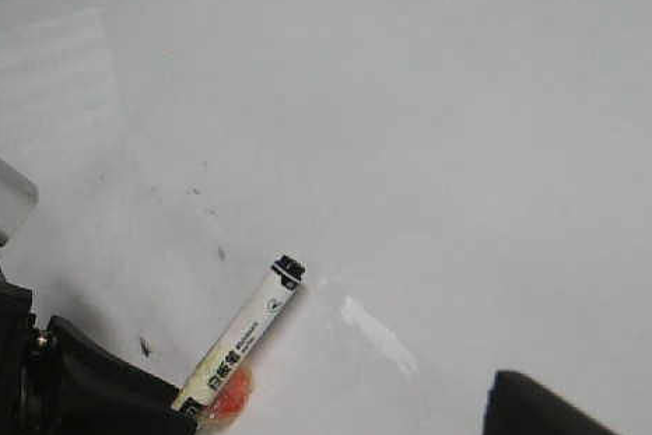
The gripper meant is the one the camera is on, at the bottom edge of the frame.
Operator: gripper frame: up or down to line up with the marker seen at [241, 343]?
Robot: Down.
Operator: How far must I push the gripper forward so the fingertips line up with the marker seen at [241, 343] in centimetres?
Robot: Approx. 17.7 centimetres.
